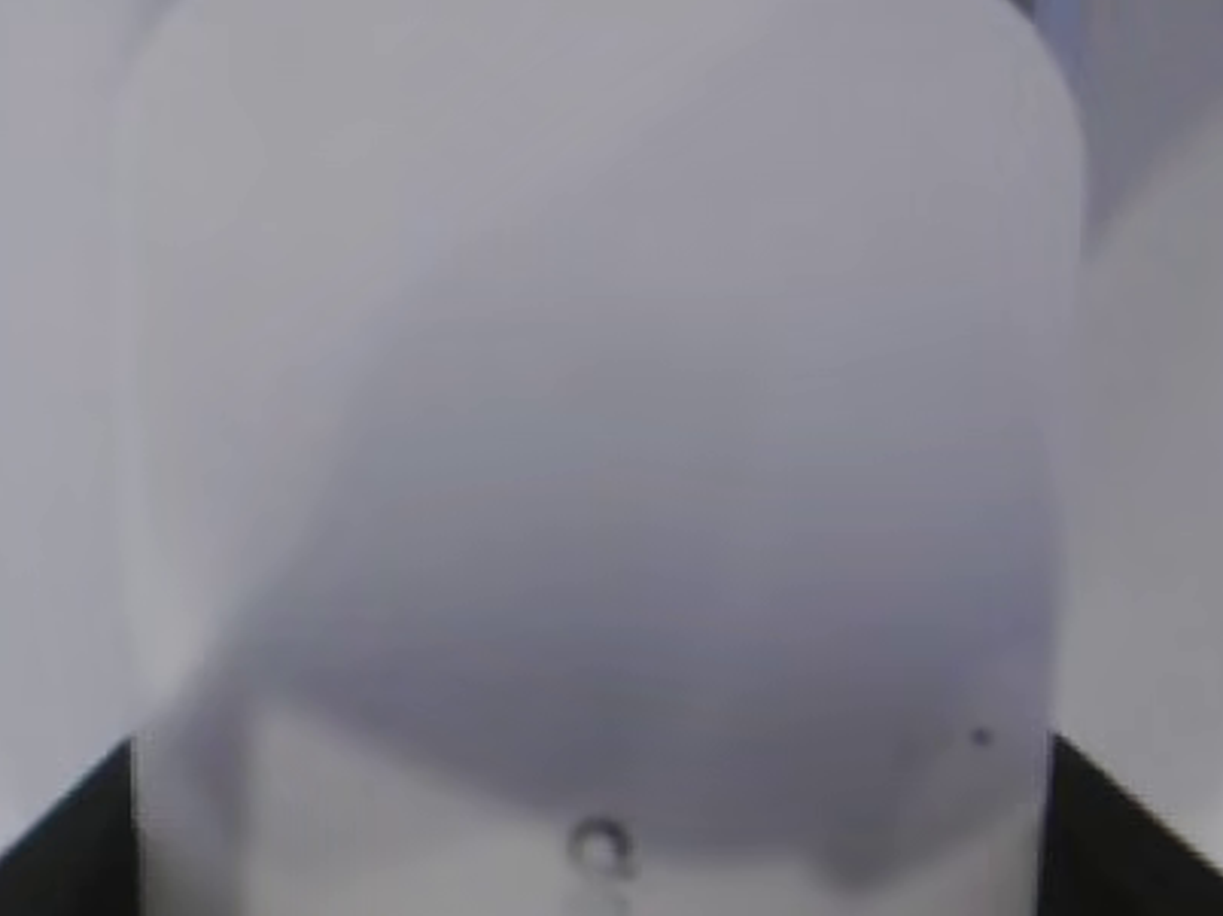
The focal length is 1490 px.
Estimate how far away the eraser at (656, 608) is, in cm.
9.8
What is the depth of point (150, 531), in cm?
9.4
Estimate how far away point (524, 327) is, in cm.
9.2
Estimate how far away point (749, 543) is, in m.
0.096
